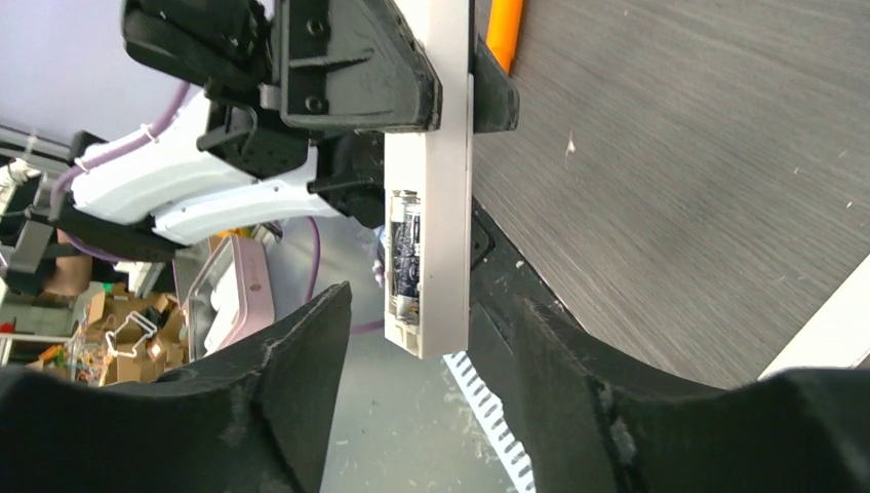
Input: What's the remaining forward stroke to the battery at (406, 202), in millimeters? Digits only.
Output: 32
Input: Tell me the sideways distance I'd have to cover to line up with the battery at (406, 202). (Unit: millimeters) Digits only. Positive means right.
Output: -8
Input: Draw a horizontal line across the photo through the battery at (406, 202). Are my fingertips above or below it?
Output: below
